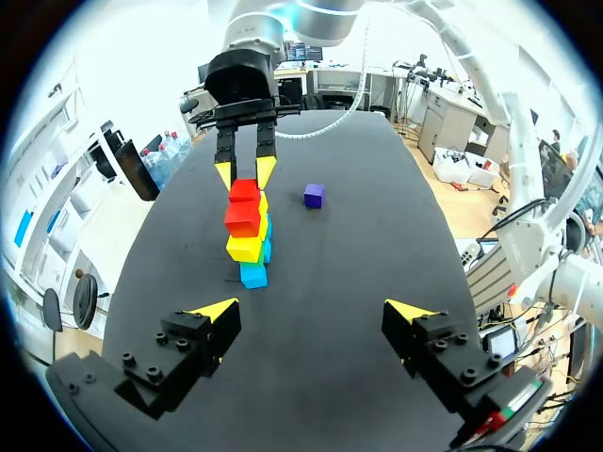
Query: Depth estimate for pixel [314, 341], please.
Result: 22.3 cm
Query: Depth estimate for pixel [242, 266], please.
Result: 25.4 cm
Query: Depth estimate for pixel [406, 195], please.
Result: 37.1 cm
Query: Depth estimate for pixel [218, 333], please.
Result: 7.1 cm
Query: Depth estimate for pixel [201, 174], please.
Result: 45.4 cm
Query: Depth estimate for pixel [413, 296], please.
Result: 24.9 cm
